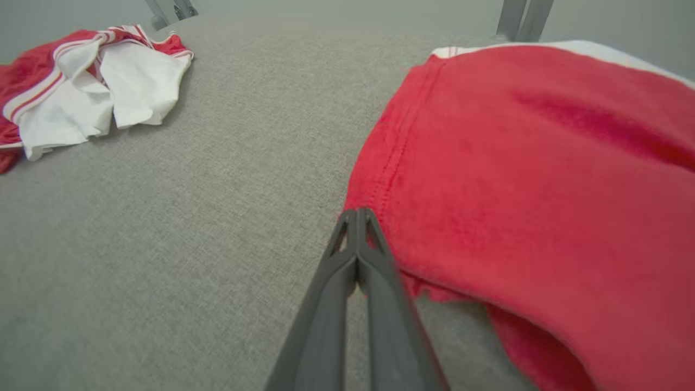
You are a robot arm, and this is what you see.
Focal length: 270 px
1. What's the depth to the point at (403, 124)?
12.5 cm
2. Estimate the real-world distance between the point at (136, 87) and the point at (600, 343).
33.6 cm
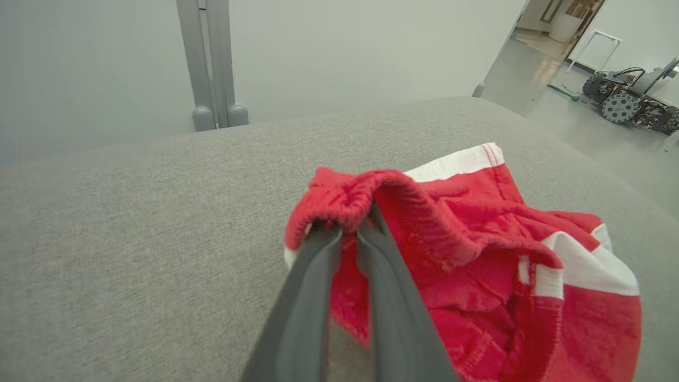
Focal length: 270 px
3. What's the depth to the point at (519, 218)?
18.2 cm
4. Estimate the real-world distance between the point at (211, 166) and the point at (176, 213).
6.0 cm
